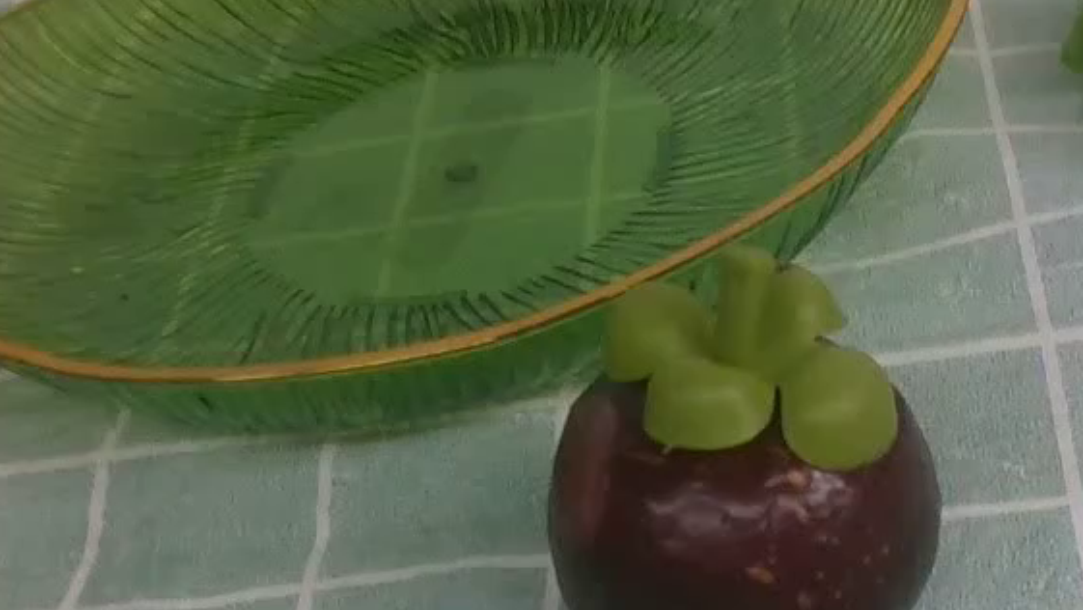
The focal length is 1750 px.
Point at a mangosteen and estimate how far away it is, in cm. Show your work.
Position in the image: (742, 473)
Endpoints: (555, 564), (906, 407)
Span in pixels = sqrt((906 - 555)**2 + (564 - 407)**2) = 385 px
True span ~ 5.9 cm
Distance = focal length * true span / span in pixels = 1750 * 5.9 / 385 = 26.8 cm
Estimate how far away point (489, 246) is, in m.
0.400
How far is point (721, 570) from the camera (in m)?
0.255
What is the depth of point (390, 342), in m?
0.377
